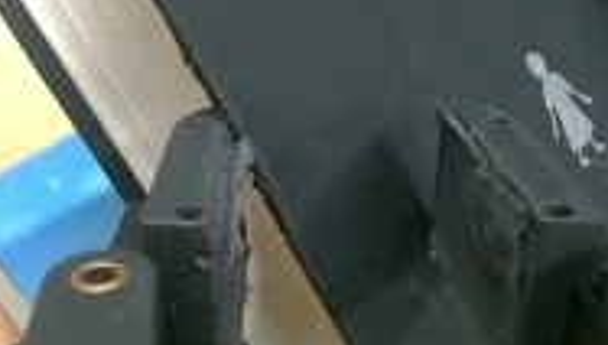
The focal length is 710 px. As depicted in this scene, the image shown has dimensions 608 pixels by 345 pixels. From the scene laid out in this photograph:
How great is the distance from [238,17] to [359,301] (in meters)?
0.041

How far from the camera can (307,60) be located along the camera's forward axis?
97 mm

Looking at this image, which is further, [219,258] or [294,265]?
[294,265]

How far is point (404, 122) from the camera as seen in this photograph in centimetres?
10.4

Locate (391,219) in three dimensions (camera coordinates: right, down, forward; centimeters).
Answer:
(1.2, 0.6, 10.0)

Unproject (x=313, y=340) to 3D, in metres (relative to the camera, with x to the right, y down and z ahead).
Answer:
(0.001, 0.024, 0.103)

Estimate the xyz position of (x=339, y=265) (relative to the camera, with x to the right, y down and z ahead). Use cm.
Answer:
(0.5, 1.2, 9.5)

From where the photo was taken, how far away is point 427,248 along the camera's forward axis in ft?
0.337

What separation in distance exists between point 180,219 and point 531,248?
3.4 centimetres

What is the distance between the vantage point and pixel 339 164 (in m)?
0.097

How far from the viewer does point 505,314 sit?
0.077m

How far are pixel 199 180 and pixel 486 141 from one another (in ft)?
0.112

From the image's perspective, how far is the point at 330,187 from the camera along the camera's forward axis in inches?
3.77

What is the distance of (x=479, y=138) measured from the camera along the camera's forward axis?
0.283ft

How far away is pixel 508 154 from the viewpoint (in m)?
0.082

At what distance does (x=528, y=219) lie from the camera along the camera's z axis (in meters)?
0.071

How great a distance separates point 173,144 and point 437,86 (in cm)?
4.5

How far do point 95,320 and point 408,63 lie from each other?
65 mm
